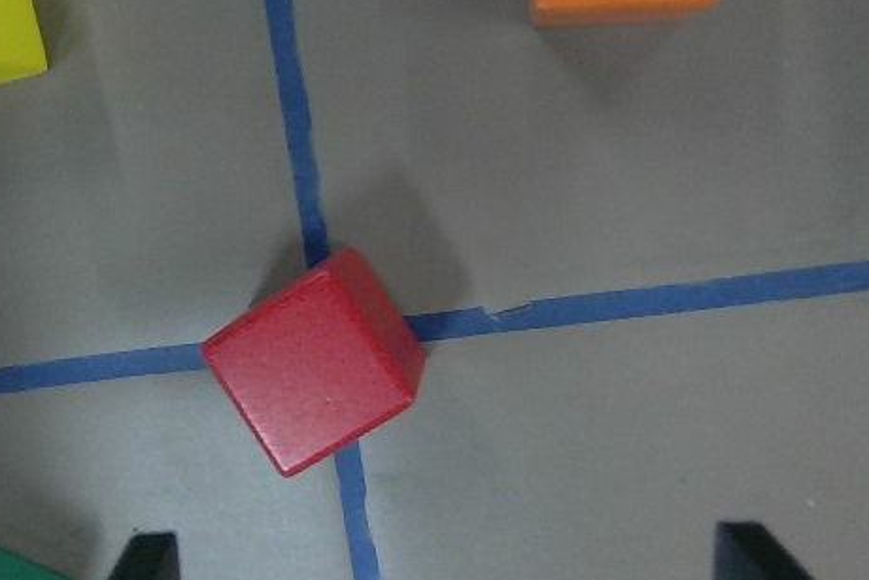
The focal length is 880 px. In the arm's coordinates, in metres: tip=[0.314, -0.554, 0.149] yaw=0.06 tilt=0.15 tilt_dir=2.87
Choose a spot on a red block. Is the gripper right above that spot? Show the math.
Red block: pixel (320, 363)
Where the gripper would land: (472, 369)
Gap right in the image ≈ -0.043 m
Gap up in the image ≈ 0.013 m
Image right, in the arm's axes = (cos(yaw), sin(yaw)) = (cos(0.06), sin(0.06)) = (0.998, 0.060)
Image up, in the arm's axes = (-sin(yaw), cos(yaw)) = (-0.060, 0.998)
Move = gap right · image right + gap up · image up = -0.043 · (0.998, 0.060) + 0.013 · (-0.060, 0.998) = (-0.044, 0.010) m
New position = tip + move = (0.314, -0.554) + (-0.044, 0.010) = (0.270, -0.544) m
Distance to move = √((-0.044)² + 0.010²) = 0.045 m
Lined up (within 0.02 m)? 0.045 ≥ 0.02, so no
